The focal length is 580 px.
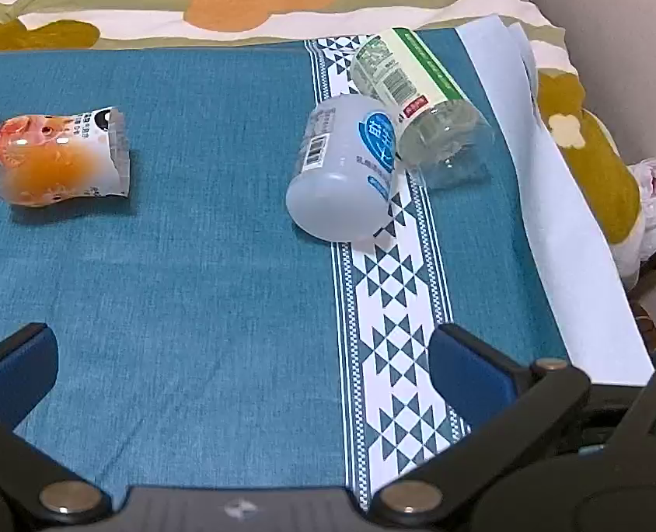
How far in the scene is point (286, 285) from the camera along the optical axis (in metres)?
0.344

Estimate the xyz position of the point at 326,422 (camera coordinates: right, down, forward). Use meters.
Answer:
(0.001, 0.083, 0.302)

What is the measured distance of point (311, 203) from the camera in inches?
13.09

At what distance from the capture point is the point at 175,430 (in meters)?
0.289

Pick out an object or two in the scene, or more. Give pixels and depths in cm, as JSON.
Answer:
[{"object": "green-labelled cup", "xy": [417, 107], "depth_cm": 35.9}, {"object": "orange cup", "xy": [60, 158], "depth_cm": 31.1}, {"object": "teal cloth", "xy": [200, 259], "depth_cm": 34.6}, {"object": "white cup", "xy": [343, 165], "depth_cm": 32.0}]

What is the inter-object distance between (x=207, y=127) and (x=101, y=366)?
7.53 inches

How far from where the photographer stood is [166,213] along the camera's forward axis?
1.179 feet

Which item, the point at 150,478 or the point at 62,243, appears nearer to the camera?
the point at 150,478

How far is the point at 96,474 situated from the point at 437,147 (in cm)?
28.5

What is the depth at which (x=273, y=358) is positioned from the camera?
1.044 ft

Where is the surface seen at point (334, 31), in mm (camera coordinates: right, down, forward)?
(15, -324, 761)

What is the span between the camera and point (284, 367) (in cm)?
31.6

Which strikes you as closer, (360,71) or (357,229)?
(357,229)

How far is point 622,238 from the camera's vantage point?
60.8cm

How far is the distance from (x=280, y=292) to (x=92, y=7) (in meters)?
0.655

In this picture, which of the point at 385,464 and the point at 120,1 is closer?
the point at 385,464

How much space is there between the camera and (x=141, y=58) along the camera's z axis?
1.428 feet

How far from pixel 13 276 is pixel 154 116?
6.28 inches
